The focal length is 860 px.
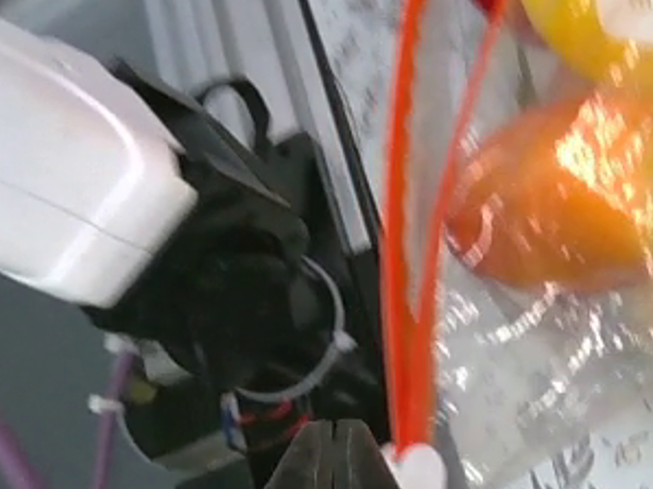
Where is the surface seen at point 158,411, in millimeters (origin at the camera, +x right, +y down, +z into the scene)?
(-81, 81, 411)

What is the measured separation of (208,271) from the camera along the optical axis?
0.268 m

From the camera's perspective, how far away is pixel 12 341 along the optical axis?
475mm

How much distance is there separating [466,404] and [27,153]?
200 mm

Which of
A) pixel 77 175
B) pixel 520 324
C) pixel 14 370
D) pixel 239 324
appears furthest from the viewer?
pixel 14 370

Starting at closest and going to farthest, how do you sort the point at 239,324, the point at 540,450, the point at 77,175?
the point at 77,175, the point at 239,324, the point at 540,450

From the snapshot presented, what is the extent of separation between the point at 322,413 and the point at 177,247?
0.136 meters

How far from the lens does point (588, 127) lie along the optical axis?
0.696 ft

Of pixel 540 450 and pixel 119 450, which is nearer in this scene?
pixel 540 450

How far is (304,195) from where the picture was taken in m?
0.411

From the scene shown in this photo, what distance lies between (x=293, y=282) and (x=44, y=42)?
111 millimetres

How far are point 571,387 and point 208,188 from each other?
162 mm

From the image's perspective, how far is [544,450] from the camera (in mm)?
321

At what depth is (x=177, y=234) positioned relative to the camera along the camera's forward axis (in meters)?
0.256

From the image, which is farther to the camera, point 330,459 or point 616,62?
point 616,62

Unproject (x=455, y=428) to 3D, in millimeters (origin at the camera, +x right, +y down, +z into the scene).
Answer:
(52, 74, 340)

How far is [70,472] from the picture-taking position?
427 mm

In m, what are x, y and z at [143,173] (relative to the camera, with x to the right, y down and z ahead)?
(-0.050, -0.019, 0.239)

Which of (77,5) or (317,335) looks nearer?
(317,335)

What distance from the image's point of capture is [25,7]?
0.570 m

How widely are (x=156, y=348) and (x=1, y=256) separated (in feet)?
0.650

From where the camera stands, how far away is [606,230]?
0.214 m

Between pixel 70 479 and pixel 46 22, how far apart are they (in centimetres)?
29.1
